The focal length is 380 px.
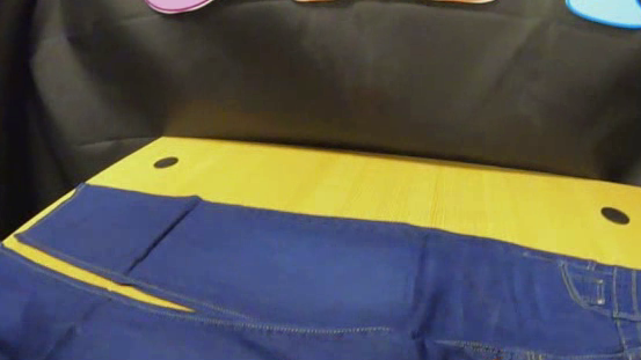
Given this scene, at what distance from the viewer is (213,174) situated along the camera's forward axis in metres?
0.594

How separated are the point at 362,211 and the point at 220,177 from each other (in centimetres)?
24.2

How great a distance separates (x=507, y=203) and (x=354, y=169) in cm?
24.9

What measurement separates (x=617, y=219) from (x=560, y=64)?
30.0 cm

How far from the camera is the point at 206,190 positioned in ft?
1.781

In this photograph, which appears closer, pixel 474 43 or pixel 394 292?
pixel 394 292

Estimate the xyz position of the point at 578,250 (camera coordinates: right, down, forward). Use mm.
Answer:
(317, 96, 369)

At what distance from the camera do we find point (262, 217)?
0.474 meters

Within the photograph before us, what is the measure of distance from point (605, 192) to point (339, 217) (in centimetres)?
47.0

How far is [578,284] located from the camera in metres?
0.309

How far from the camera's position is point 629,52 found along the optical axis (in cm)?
42.8

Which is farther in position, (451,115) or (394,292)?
(451,115)

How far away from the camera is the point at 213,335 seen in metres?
0.292

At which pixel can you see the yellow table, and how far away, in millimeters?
(390, 184), 550 millimeters

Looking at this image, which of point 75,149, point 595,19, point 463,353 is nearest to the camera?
point 463,353

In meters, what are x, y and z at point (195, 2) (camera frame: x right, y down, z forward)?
(-0.246, -0.369, 0.586)

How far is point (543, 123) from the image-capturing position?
54.1 cm

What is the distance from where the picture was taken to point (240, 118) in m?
0.684
